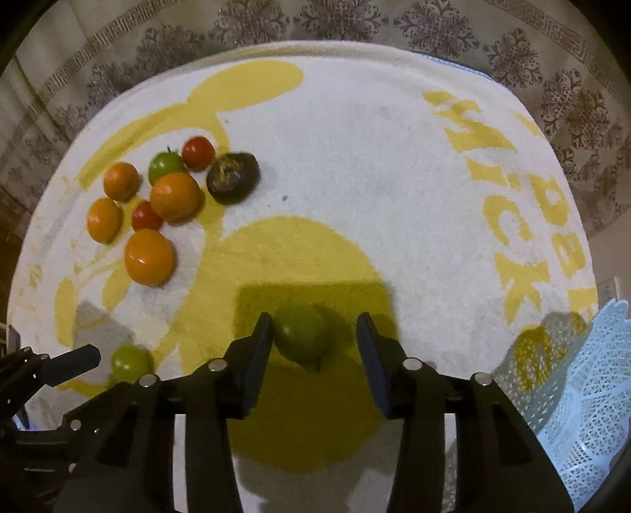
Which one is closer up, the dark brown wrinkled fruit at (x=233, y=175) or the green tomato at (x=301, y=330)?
Closer: the green tomato
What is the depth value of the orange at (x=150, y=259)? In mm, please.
129 millimeters, roughly.
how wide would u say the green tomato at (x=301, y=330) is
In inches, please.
About 1.1 inches across.
